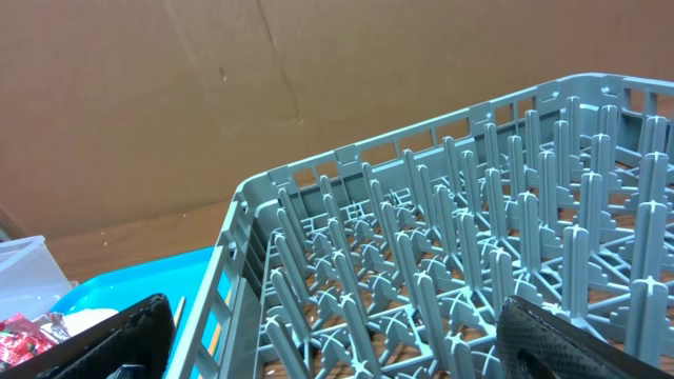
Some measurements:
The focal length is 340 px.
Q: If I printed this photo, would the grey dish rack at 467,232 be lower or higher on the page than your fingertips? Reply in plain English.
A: In the photo, the grey dish rack at 467,232 appears higher than the fingertips.
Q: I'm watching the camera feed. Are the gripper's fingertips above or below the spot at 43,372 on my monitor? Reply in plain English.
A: The gripper's fingertips appear above the spot at 43,372 in the 2D image.
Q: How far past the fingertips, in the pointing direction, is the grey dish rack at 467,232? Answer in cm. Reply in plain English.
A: Close to 18.0 cm.
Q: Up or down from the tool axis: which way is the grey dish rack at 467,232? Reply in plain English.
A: Move down.
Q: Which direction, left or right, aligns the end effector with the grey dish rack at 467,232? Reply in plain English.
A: Right, no doubt.
